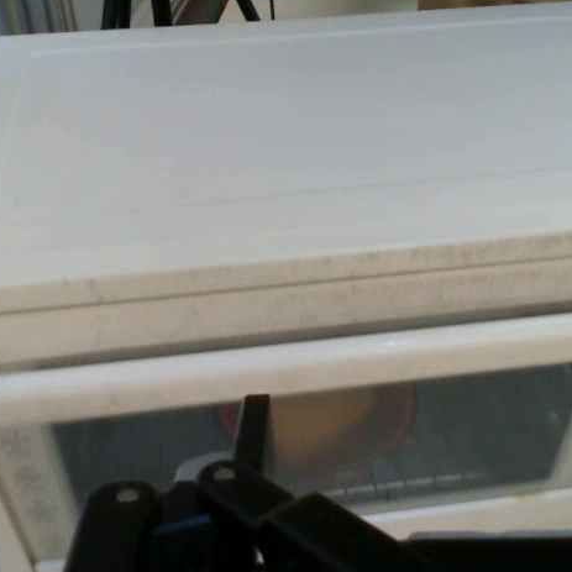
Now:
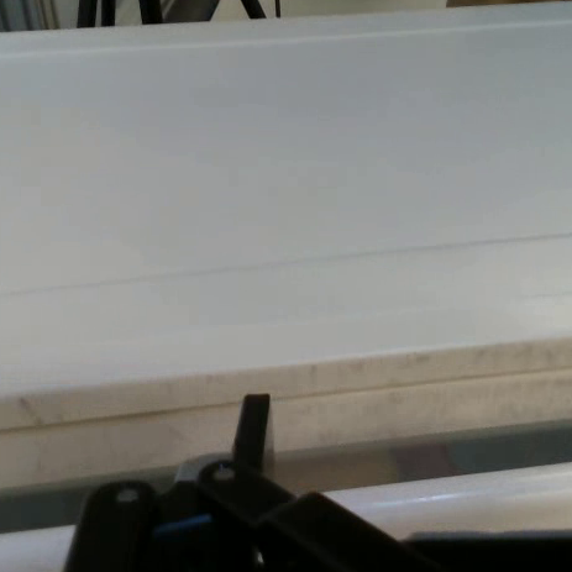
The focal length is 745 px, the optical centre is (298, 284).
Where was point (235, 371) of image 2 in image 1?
[238, 264]
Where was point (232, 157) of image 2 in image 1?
[236, 125]
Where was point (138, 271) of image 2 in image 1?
[167, 203]
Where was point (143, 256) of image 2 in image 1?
[170, 193]
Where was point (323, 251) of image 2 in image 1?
[304, 189]
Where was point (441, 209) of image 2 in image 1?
[395, 160]
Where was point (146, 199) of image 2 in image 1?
[170, 155]
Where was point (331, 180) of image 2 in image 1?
[312, 141]
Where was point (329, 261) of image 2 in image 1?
[308, 195]
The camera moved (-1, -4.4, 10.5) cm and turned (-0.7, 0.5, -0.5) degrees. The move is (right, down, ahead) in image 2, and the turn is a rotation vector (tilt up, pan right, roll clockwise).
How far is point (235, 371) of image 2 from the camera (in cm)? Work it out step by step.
In image 1: (238, 264)
Lens distortion: small
Corrected for the turn = (238, 264) rotated by (0.7, -0.5, 0.5) degrees = (232, 254)
Parallax in y = 254 - 371 = -117 px
Pixels from centre = 254 - 284 = -30 px
Depth = (focal length * move down - pixels from centre * move ahead) / parallax = (745 * (-4.4) - (-30) * 10.5) / (-117) = (-3278 - (-315)) / (-117) = -2963 / (-117) = 25.3 cm
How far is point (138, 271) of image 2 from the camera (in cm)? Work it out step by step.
In image 1: (167, 203)
Lens distortion: small
Corrected for the turn = (167, 203) rotated by (0.7, -0.5, 0.5) degrees = (161, 192)
Parallax in y = 192 - 271 = -79 px
Pixels from centre = 192 - 284 = -92 px
Depth = (focal length * move down - pixels from centre * move ahead) / parallax = (745 * (-4.4) - (-92) * 10.5) / (-79) = (-3278 - (-966)) / (-79) = -2312 / (-79) = 29.3 cm
